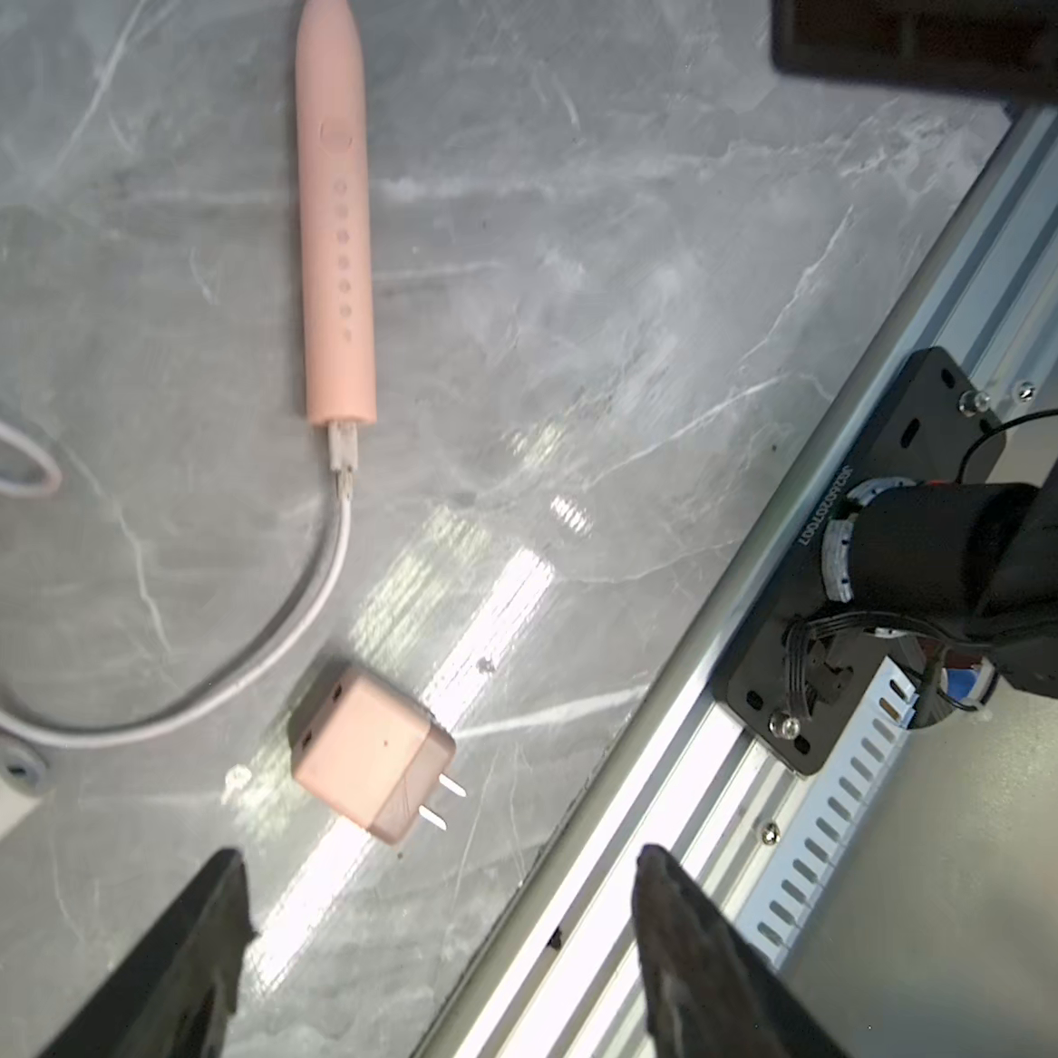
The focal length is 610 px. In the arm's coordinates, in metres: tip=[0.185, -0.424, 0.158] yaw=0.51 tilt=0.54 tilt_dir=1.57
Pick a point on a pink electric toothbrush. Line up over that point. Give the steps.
Pink electric toothbrush: at (326, 62)
Spot straight below the gripper: (345, 690)
Error right in the picture ≈ -0.006 m
Error up in the picture ≈ 0.198 m
Picture right, in the arm's axes = (cos(yaw), sin(yaw)) = (cos(0.51), sin(0.51)) = (0.873, 0.488)
Picture up, in the arm's axes = (-sin(yaw), cos(yaw)) = (-0.488, 0.873)
Move = error right · picture right + error up · picture up = -0.006 · (0.873, 0.488) + 0.198 · (-0.488, 0.873) = (-0.102, 0.170) m
Target = tip + move = (0.185, -0.424) + (-0.102, 0.170) = (0.083, -0.254) m
Distance to move = √((-0.102)² + 0.170²) = 0.198 m
Lined up before the move (within 0.02 m)? 0.198 ≥ 0.02, so no
